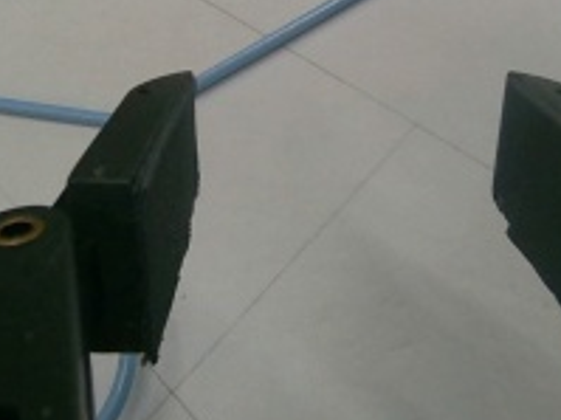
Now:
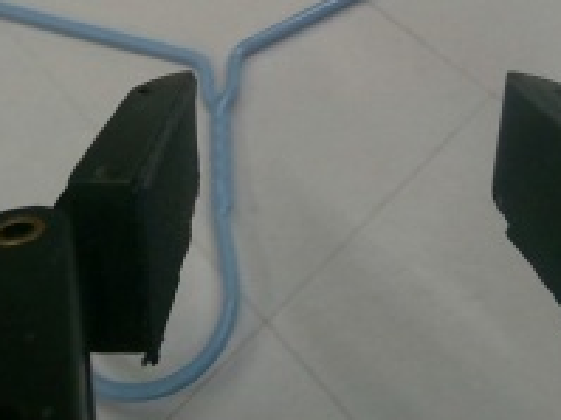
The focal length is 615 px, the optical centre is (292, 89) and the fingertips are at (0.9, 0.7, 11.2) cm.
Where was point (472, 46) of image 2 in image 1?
[392, 80]
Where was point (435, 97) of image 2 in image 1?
[357, 133]
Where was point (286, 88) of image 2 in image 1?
[213, 134]
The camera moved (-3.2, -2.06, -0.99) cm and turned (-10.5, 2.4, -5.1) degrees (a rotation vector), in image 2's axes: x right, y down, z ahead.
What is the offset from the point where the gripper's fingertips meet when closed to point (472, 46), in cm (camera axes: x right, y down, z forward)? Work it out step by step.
In image 1: (392, 80)
Lens distortion: small
Without the rotation = (392, 80) rotated by (10.5, -2.4, 5.1) degrees = (373, -26)
Parallax in x = 373 - 472 = -99 px
Pixels from centre = 373 - 292 = 81 px
Depth = (focal length * move right - pixels from centre * move ahead) / parallax = (615 * (-3.2) - 81 * (-0.99)) / (-99) = (-1968 - (-80.19)) / (-99) = -1887.81 / (-99) = 19.1 cm
Right of the camera = (x - centre x) * depth / focal length = (472 - 292) * 19.1 / 615 = 5.6 cm
Down from the camera = (y - centre y) * depth / focal length = (46 - 89) * 19.1 / 615 = -1.3 cm
From the fingertips = (right, down, depth) - fingertips = (5.6, -1.3, 19.1) - (0.9, 0.7, 11.2) = (4.7, -2.0, 7.9) cm
Between the fingers? no
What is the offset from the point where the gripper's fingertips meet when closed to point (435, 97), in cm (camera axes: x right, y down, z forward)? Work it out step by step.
In image 1: (357, 133)
Lens distortion: small
Without the rotation = (357, 133) rotated by (10.5, -2.4, 5.1) degrees = (332, 25)
Parallax in x = 332 - 435 = -103 px
Pixels from centre = 332 - 292 = 40 px
Depth = (focal length * move right - pixels from centre * move ahead) / parallax = (615 * (-3.2) - 40 * (-0.99)) / (-103) = (-1968 - (-39.6)) / (-103) = -1928.4 / (-103) = 18.7 cm
Right of the camera = (x - centre x) * depth / focal length = (435 - 292) * 18.7 / 615 = 4.3 cm
Down from the camera = (y - centre y) * depth / focal length = (97 - 89) * 18.7 / 615 = 0.2 cm
From the fingertips = (right, down, depth) - fingertips = (4.3, 0.2, 18.7) - (0.9, 0.7, 11.2) = (3.4, -0.5, 7.5) cm
Between the fingers? no
